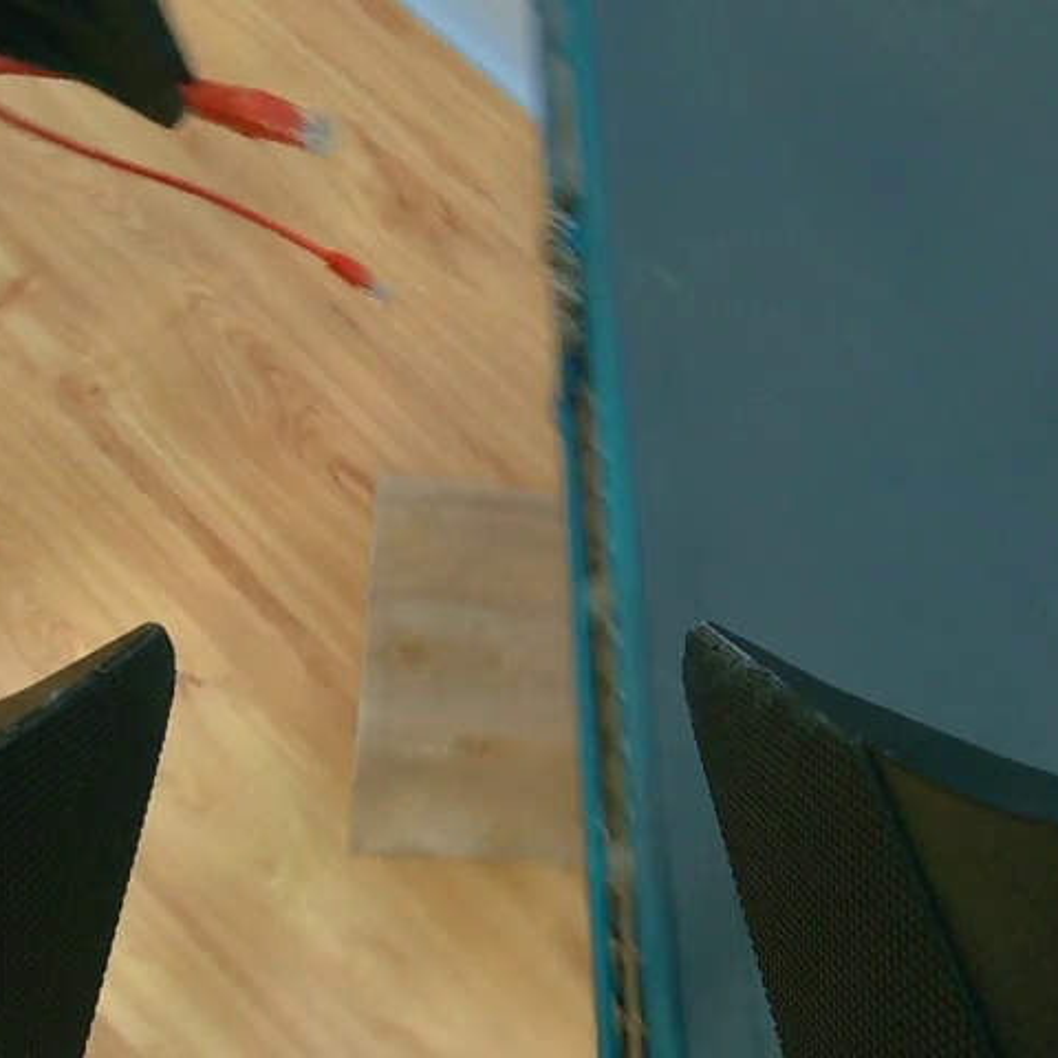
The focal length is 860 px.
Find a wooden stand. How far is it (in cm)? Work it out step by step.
Position in the image: (463, 748)
Opposite edges: (464, 855), (483, 487)
Apparent size = √((483 − 464)² + (855 − 487)²) = 368 px
True size ≈ 21.9 cm
Depth = focal length × true size ÷ apparent size = 860 × 21.9 ÷ 368 = 51.2 cm
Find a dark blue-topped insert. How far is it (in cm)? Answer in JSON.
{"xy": [880, 208], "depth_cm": 27.3}
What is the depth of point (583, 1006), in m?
0.451
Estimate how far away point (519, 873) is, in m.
0.470
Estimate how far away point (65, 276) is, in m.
0.563
